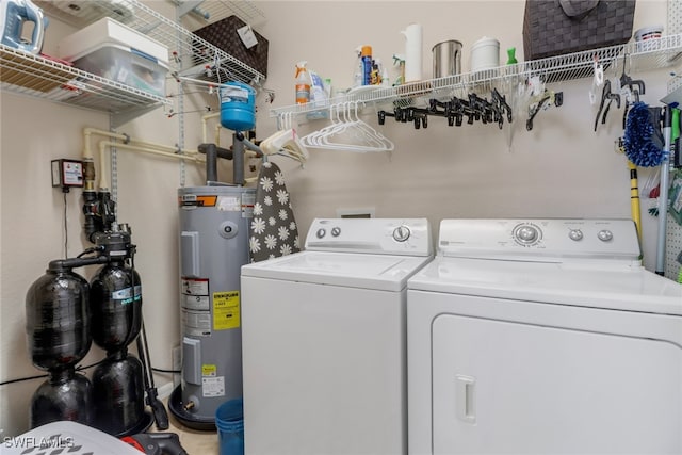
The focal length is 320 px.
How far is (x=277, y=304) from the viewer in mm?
1220

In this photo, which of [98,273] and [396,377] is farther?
[98,273]

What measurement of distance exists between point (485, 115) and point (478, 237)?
1.84ft

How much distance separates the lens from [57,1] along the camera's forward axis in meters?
1.43

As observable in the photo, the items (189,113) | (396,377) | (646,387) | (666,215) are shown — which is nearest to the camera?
(646,387)

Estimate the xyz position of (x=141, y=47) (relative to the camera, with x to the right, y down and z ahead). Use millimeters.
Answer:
(-879, -792, 1394)

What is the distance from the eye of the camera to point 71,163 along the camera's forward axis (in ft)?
4.94

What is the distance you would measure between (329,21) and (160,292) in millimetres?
2036

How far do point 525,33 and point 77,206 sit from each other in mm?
2240

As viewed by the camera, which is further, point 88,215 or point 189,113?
point 189,113

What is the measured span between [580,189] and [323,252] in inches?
50.8

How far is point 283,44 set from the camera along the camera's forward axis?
222cm

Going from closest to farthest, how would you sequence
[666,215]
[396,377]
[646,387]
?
1. [646,387]
2. [396,377]
3. [666,215]

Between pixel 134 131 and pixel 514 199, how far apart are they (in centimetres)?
213

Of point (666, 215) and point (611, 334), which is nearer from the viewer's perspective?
point (611, 334)

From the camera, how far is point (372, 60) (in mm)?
1646

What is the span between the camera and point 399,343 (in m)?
1.02

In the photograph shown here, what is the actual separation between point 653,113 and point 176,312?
263cm

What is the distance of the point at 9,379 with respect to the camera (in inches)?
54.1

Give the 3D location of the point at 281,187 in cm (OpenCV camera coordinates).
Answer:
(-35, -24, 189)

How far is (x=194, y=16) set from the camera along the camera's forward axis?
2160 mm

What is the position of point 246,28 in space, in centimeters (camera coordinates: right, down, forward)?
(-60, -127, 202)

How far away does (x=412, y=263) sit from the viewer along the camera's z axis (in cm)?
134
